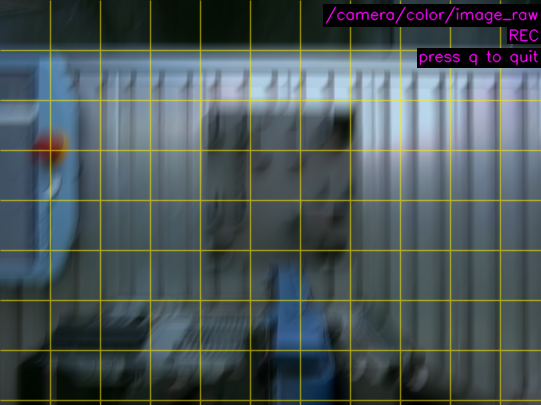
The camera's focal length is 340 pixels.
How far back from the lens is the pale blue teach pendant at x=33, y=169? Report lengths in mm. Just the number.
427
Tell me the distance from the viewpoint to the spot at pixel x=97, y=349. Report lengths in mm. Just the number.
312
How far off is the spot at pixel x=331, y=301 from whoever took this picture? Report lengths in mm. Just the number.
466
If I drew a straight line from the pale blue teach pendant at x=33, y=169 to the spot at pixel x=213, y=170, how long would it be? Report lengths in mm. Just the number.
230
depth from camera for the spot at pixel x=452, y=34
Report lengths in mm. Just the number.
1295
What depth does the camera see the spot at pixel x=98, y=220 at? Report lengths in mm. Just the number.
462
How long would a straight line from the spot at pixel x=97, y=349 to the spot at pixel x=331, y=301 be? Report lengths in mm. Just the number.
292
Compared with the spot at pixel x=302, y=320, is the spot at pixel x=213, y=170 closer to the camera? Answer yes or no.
no
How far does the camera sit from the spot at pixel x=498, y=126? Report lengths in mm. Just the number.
472
